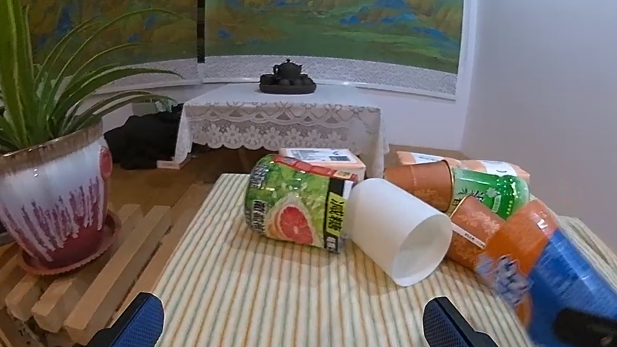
Q1. Rotate the picture 90 degrees anticlockwise: which edge, bottom or top, is the white paper cup now closer to?
A1. top

Q2. If the robot grabbed the potted plant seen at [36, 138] when it meant to grab the white paper cup, did it err to the right or left?
A2. left

Q3. Where would you grab the potted plant, its right or left side, to pull it out toward the nearest side edge of the image?
A3. left

Q4. Which of the potted plant or the white paper cup leaves more empty space between itself and the top of the image?
A4. the white paper cup

Q5. If the picture were mirrored top-to-bottom, would the potted plant then sit nearer the bottom edge than the white paper cup?
A5. yes

